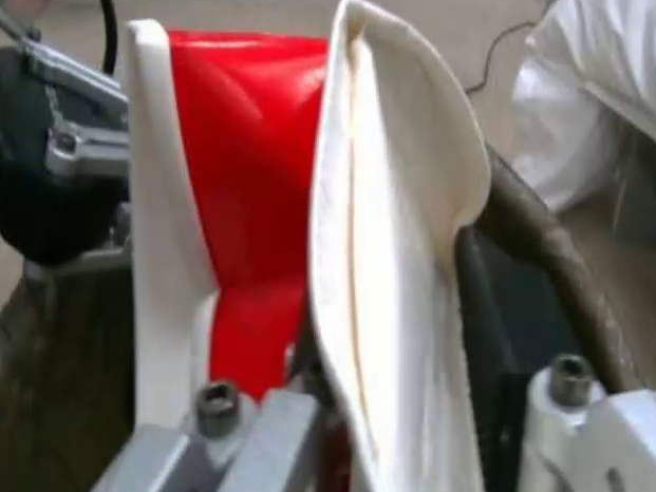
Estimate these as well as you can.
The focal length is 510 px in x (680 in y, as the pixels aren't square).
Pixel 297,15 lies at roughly 154.8cm from the camera.
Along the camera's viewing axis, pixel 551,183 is 89.9cm out.
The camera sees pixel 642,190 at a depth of 84.7cm.
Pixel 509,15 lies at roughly 156.7cm from the camera.
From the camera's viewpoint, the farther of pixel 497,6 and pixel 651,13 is pixel 497,6.
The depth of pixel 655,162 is 81.9cm.
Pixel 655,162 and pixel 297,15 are 104.6cm apart.
